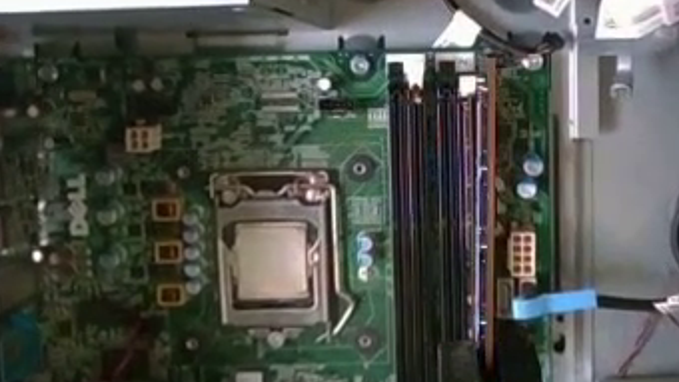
will need to grip the CPU socket, how wide is it
About 51 mm
